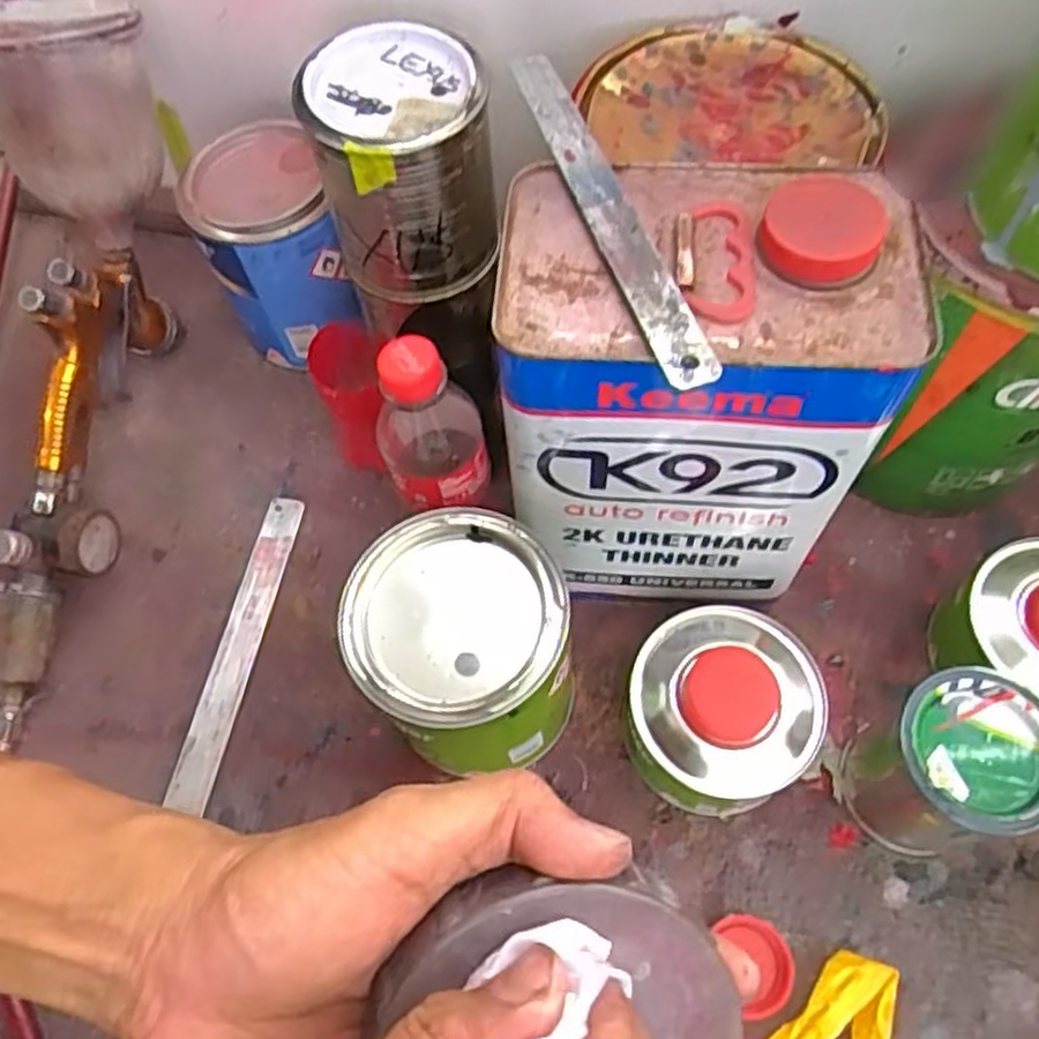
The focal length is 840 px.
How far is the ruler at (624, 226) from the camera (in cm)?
34.7
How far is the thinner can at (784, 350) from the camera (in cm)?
42.2
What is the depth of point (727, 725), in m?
0.420
